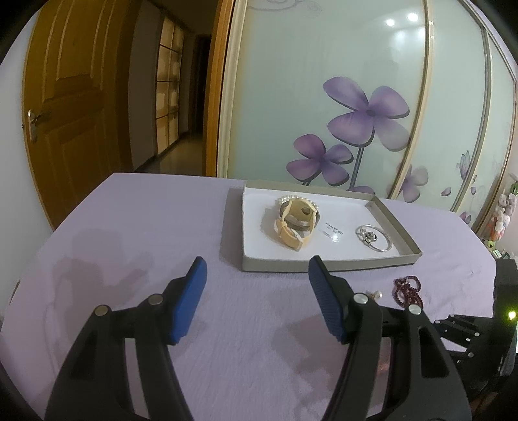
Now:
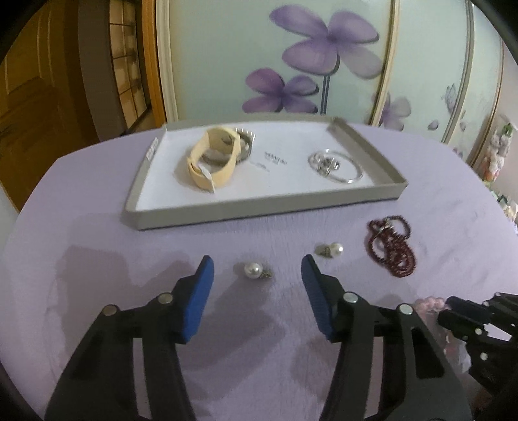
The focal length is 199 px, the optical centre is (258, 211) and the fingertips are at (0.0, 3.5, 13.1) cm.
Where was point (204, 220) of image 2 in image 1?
[292, 270]
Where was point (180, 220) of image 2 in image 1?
[277, 269]
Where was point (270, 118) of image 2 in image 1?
[326, 191]
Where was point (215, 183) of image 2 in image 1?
[301, 244]
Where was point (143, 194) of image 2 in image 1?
[245, 243]
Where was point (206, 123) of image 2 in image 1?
[278, 187]
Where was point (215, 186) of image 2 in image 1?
[301, 247]
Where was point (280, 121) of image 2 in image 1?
[333, 195]
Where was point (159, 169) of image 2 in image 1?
[248, 222]
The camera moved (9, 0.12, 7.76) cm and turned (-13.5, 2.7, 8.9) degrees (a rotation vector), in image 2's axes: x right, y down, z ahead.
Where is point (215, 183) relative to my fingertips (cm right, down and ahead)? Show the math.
Same point in image 1: (301, 244)
Lens distortion: small
Corrected for the turn = (301, 244) rotated by (13.5, -2.7, -8.9) degrees = (292, 191)
Shift in x = 292 - 215 = 77 px
Pixels from centre = 292 - 258 = 34 px
Depth = (focal length * move right - pixels from centre * move ahead) / shift = (199 * 9 - 34 * 7.76) / 77 = (1791 - 263.84) / 77 = 1527.16 / 77 = 19.8 cm
Right of the camera = (x - centre x) * depth / focal length = (215 - 258) * 19.8 / 199 = -4.3 cm
Down from the camera = (y - centre y) * depth / focal length = (183 - 211) * 19.8 / 199 = -2.8 cm
Offset = (right, down, depth) - fingertips = (-4.3, -2.8, 19.8) - (0.0, 3.5, 13.1) = (-4.3, -6.3, 6.7) cm
Would the fingertips close on that exact spot? no
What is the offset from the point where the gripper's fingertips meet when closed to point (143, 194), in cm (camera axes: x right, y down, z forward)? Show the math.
Same point in image 1: (245, 243)
Lens distortion: too large to triangulate
Estimated depth: about 18.2 cm
Right of the camera: about -11.9 cm
Down from the camera: about -1.7 cm
Offset = (right, down, depth) - fingertips = (-11.9, -1.7, 18.2) - (0.0, 3.5, 13.1) = (-11.9, -5.2, 5.1) cm
Would the fingertips close on that exact spot? no
